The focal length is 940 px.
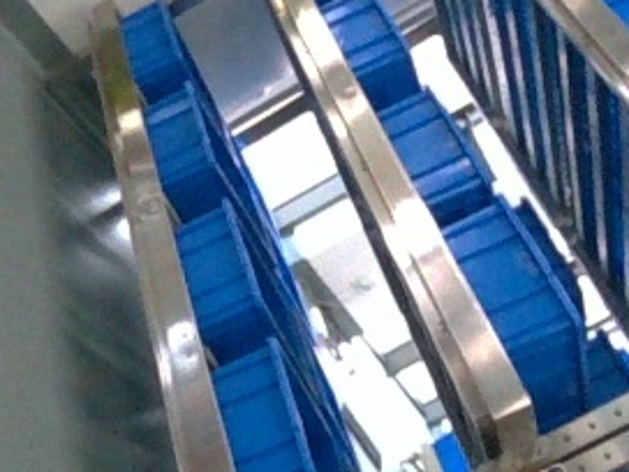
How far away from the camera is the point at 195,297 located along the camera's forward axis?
2104mm

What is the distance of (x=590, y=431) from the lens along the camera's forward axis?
162.1 cm

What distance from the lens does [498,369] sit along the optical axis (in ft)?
5.177

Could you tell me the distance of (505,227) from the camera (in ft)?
5.978

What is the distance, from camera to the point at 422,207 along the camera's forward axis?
1.863 m

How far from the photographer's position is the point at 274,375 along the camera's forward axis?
6.222 feet

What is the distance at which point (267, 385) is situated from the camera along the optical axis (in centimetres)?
188.3

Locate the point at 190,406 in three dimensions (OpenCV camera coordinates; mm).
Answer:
(-247, 342, 1865)

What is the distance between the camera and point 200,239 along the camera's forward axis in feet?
7.311

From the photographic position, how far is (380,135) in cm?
204.8
